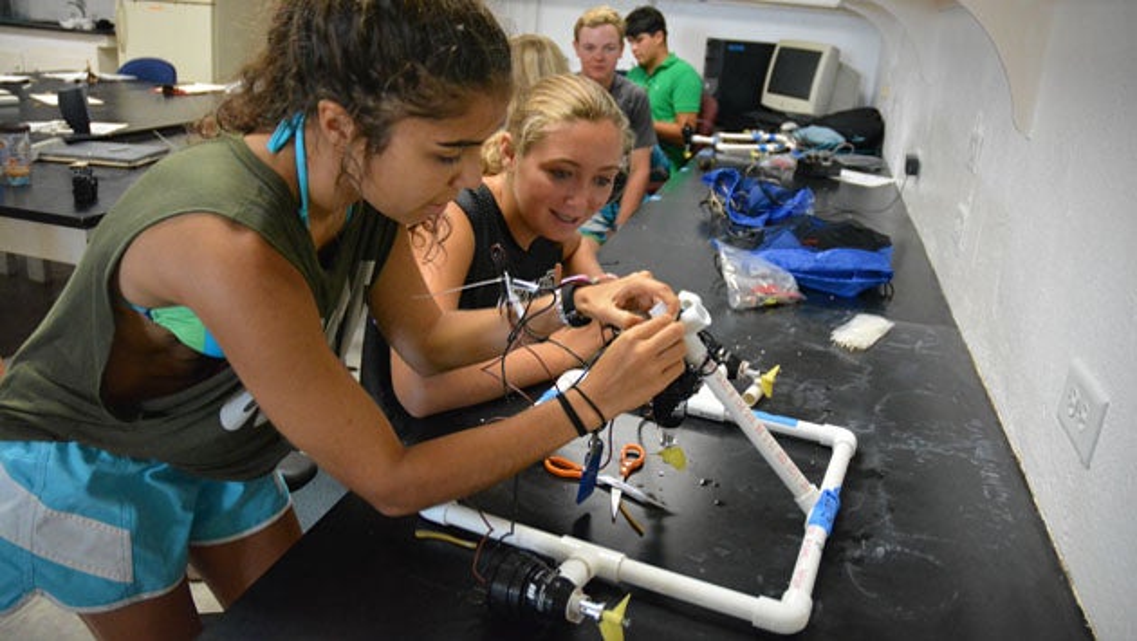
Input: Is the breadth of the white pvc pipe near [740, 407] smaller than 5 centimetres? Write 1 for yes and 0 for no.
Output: 1
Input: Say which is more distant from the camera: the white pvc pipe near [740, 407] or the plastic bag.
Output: The plastic bag.
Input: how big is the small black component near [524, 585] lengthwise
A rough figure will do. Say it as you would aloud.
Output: Ten centimetres.
